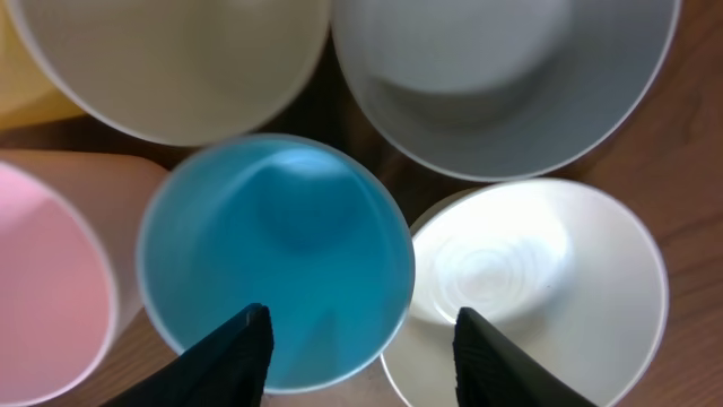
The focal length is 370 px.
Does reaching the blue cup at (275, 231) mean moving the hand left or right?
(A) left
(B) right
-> A
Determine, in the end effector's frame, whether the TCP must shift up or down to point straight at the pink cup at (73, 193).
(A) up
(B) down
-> A
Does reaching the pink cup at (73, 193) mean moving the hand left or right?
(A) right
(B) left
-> B
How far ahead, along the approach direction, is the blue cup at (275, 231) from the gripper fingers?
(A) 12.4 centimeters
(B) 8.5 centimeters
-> B
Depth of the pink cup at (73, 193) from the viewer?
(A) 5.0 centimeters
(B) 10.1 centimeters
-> B
